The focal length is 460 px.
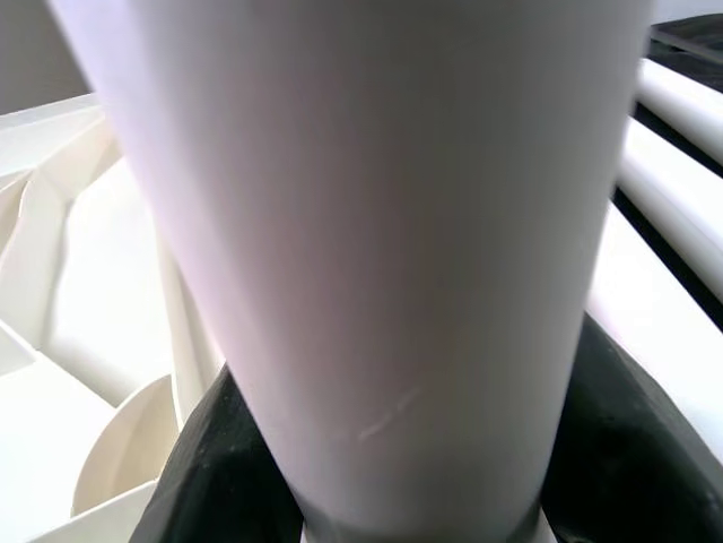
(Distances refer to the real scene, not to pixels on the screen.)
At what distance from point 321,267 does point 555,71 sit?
29 mm

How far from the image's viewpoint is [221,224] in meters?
0.049

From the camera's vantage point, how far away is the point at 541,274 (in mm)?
51

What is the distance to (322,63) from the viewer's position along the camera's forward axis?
0.039 meters

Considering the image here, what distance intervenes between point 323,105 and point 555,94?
2.2cm

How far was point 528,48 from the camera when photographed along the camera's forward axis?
0.132 feet

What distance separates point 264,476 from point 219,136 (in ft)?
0.140

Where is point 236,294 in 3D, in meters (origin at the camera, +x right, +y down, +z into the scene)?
(-0.015, 0.003, 0.054)

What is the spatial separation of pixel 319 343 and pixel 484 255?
0.068 feet

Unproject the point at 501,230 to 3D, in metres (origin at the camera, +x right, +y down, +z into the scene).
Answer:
(0.014, -0.004, 0.047)

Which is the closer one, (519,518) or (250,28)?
(250,28)

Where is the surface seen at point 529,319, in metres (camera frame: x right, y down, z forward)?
(0.020, 0.006, 0.053)

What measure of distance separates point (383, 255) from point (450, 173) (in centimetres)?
1.0

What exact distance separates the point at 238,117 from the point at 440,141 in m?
0.019

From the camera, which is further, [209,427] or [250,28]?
[209,427]

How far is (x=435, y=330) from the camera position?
0.051m

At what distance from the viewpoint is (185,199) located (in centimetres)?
5.0

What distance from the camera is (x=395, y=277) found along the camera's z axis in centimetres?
4.7

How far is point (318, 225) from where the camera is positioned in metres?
0.045

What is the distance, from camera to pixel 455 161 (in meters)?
0.043
